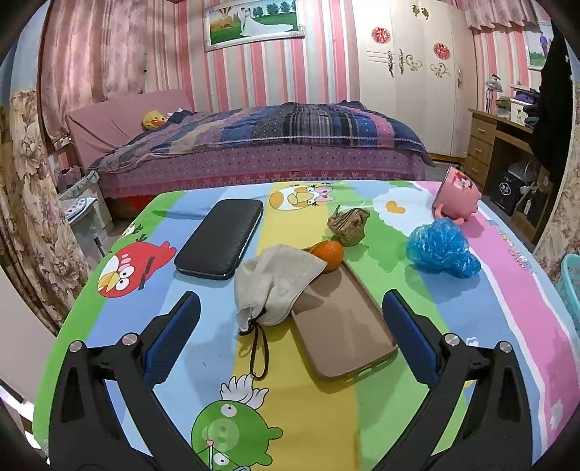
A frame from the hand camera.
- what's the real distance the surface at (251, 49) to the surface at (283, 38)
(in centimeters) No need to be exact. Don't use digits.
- Forty-four centimetres
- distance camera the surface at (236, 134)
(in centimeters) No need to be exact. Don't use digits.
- One hundred three centimetres
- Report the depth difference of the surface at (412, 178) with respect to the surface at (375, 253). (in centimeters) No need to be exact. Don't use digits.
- Seventy-one centimetres
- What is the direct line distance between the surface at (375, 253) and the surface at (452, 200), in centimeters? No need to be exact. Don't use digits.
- Seventeen centimetres
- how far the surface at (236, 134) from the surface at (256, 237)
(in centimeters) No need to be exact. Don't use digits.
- Ninety-one centimetres
